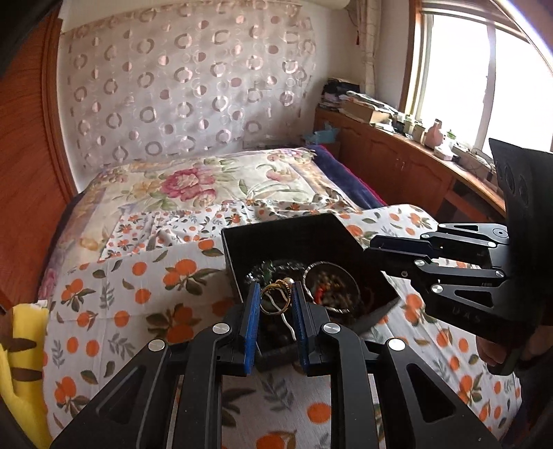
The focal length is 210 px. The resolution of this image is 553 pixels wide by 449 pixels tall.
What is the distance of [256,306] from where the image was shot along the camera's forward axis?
0.093 m

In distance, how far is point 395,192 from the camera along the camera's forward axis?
1.337 meters

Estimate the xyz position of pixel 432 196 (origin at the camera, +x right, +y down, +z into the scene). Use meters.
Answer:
(0.985, -0.243, 1.057)

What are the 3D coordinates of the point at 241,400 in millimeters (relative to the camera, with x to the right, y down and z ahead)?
(-29, 135, 133)

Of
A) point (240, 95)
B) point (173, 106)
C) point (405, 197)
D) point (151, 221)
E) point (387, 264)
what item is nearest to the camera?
point (387, 264)

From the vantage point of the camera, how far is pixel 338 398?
42 mm

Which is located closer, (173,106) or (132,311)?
(132,311)

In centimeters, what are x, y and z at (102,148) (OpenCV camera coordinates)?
(-153.3, -76.8, 128.8)

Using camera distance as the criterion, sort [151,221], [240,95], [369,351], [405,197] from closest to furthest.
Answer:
[369,351] → [151,221] → [405,197] → [240,95]

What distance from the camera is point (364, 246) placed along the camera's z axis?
0.284 m

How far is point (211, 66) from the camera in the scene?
128.4cm

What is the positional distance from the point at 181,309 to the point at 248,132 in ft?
6.393

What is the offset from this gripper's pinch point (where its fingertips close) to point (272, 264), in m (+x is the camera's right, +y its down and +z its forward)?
(-0.003, -0.005, 0.088)

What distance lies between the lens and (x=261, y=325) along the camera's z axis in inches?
6.99

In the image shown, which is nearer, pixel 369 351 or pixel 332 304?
pixel 369 351

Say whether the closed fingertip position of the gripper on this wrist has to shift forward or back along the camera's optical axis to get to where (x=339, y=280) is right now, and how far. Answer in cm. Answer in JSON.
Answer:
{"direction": "forward", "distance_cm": 7.5}

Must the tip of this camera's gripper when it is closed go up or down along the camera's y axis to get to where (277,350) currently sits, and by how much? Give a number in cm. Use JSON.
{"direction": "down", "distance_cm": 3.9}

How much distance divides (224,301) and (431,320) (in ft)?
0.802

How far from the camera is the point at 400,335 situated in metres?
0.182

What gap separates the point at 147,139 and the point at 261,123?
1.058m

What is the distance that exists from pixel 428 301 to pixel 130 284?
0.925 feet

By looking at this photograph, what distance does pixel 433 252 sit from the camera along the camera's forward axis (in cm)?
13.4

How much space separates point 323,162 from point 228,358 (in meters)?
1.258

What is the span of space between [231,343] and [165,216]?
774mm

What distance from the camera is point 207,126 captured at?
1.639m

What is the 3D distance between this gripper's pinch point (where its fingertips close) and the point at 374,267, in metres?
0.079

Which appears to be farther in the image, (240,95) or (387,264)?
(240,95)
